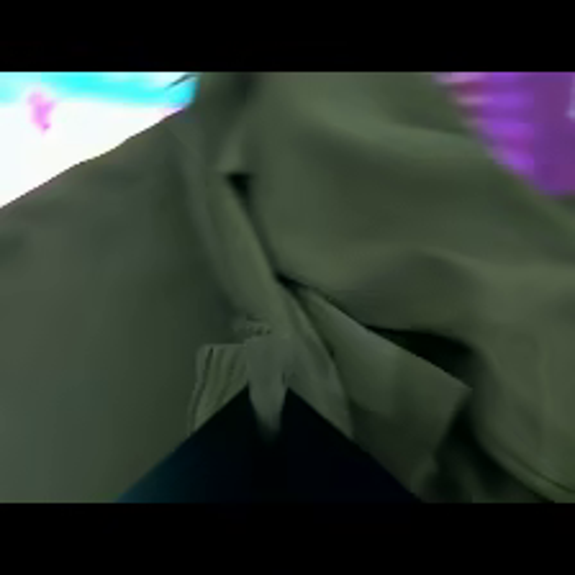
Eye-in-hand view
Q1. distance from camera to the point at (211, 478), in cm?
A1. Around 10.9 centimetres.

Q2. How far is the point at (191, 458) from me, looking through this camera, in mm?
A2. Around 116 millimetres.

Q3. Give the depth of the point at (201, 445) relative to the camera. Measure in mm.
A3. The camera is 122 millimetres from the point at (201, 445).

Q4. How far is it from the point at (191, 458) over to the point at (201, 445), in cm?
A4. approx 0.6 centimetres

